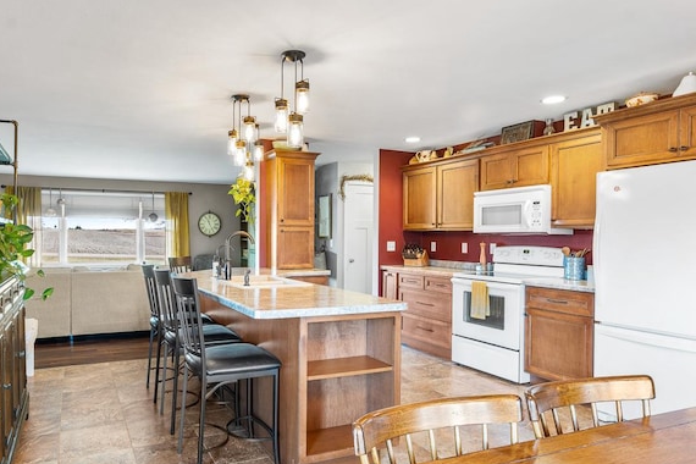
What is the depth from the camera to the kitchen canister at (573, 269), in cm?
421.9
